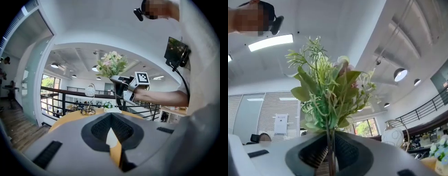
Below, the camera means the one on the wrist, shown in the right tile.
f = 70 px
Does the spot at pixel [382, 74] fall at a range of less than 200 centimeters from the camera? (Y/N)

N

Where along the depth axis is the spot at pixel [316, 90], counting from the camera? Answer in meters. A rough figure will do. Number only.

0.10

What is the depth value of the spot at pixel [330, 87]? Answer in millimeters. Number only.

104

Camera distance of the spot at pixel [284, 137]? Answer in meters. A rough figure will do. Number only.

0.93

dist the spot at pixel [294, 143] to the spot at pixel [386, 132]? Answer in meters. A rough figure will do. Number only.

0.41

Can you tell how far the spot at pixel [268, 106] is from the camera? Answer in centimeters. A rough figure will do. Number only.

118

